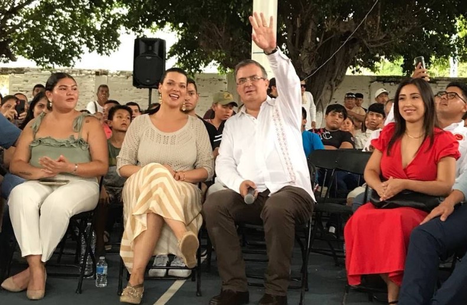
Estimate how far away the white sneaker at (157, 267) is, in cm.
495.3
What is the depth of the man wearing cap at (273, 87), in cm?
684.0
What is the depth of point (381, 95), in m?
10.445
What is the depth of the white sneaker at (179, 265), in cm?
492.2
